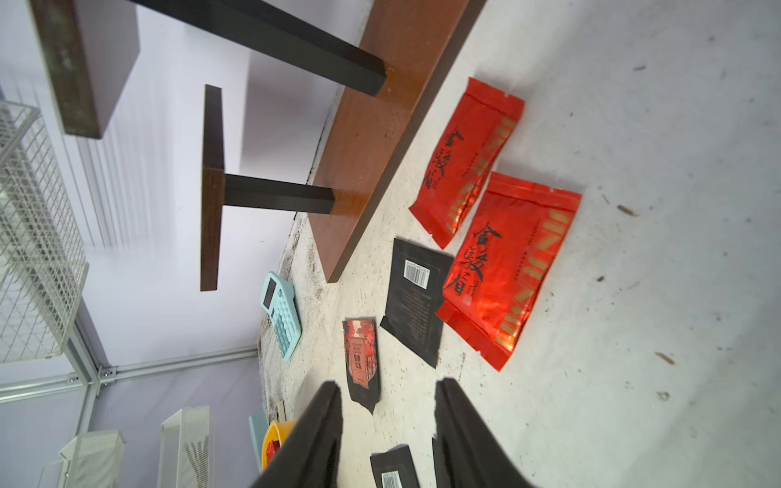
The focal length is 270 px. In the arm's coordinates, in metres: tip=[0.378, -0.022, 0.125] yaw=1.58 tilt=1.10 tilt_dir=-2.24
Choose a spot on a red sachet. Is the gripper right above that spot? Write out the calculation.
Red sachet: at (486, 116)
Spot straight below the gripper: (551, 350)
Gap right in the picture ~ -0.023 m
Gap up in the picture ~ 0.137 m
Picture right, in the arm's axes = (cos(yaw), sin(yaw)) = (cos(1.58), sin(1.58)) = (-0.009, 1.000)
Picture up, in the arm's axes = (-sin(yaw), cos(yaw)) = (-1.000, -0.009)
Move = gap right * picture right + gap up * picture up = -0.023 * (-0.009, 1.000) + 0.137 * (-1.000, -0.009) = (-0.137, -0.024) m
Target = tip + move = (0.378, -0.022) + (-0.137, -0.024) = (0.241, -0.046) m
Distance to move = sqrt((-0.137)**2 + (-0.024)**2) = 0.139 m
Lined up (within 0.02 m)? 0.139 >= 0.02, so no
